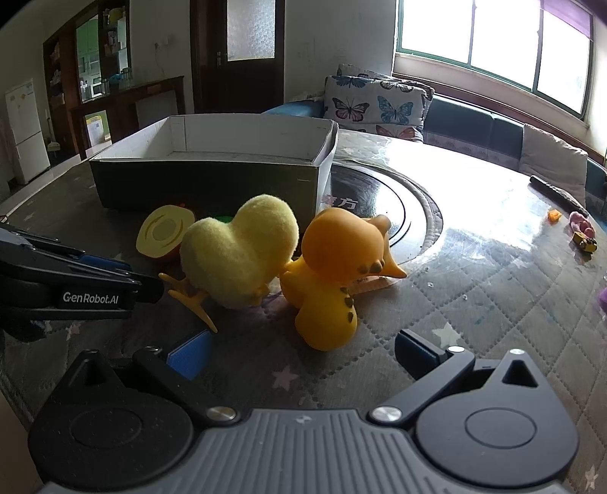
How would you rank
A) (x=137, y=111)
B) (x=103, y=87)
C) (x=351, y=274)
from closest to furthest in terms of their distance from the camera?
(x=351, y=274), (x=103, y=87), (x=137, y=111)

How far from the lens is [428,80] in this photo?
1.733m

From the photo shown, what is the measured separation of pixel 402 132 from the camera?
1411 millimetres

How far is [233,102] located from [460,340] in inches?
102.16

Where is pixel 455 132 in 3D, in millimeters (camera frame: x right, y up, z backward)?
(991, 852, -1501)

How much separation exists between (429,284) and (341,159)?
0.994ft

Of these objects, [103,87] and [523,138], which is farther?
[103,87]

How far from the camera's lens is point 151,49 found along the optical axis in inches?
70.00

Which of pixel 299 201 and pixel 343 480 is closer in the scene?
pixel 343 480

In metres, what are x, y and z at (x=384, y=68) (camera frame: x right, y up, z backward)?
(0.558, 1.329, -1.535)

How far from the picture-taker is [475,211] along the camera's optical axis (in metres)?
0.363

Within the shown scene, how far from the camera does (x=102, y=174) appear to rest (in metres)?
0.264

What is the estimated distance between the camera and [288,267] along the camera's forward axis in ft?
0.620

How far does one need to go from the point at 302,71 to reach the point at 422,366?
7.027ft

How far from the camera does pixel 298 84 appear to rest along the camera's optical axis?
177.1 cm

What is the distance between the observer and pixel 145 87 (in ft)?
5.315

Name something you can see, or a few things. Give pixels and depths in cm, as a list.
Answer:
- fluffy yellow chick (239, 250): 17.0 cm
- orange rubber duck (333, 274): 17.2 cm

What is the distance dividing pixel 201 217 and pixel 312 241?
157 millimetres
